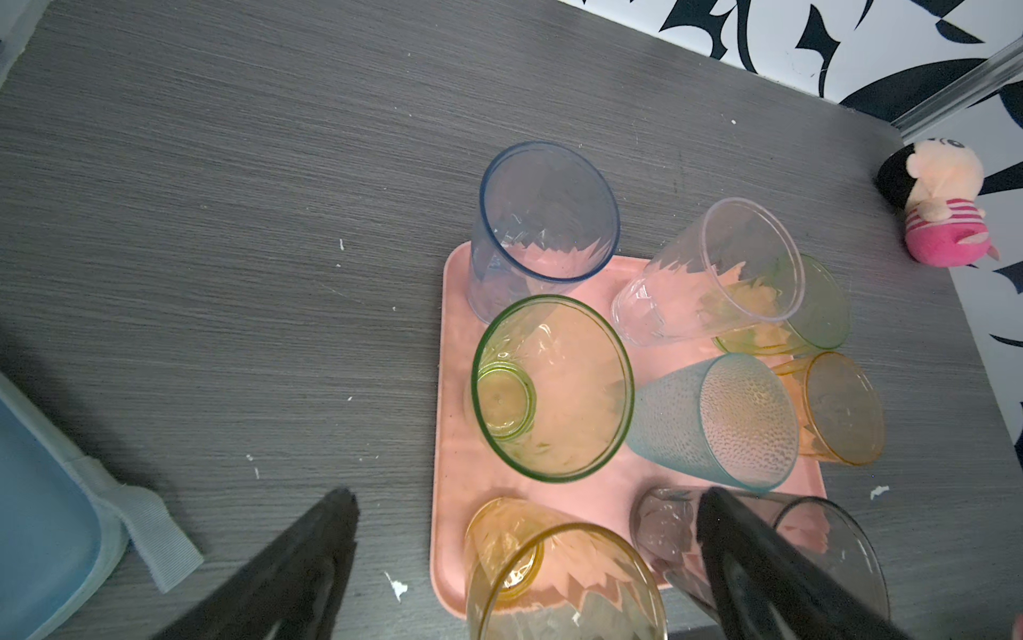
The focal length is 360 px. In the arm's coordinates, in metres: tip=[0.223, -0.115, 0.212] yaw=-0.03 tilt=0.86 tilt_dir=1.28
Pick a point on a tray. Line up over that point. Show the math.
Tray: pixel (474, 476)
Where the gripper would land: (446, 471)
Gap right in the picture ≈ 0.022 m
Gap up in the picture ≈ -0.003 m
Picture right, in the arm's axes = (cos(yaw), sin(yaw)) = (cos(-0.03), sin(-0.03)) = (1.000, -0.030)
Picture up, in the arm's axes = (-sin(yaw), cos(yaw)) = (0.030, 1.000)
Move = gap right · picture right + gap up · picture up = 0.022 · (1.000, -0.030) + (-0.003) · (0.030, 1.000) = (0.022, -0.004) m
Target = tip + move = (0.223, -0.115) + (0.022, -0.004) = (0.245, -0.119) m
Distance to move = √(0.022² + (-0.004)²) = 0.022 m
Lined up before moving (within 0.02 m)? 0.022 ≥ 0.02, so no
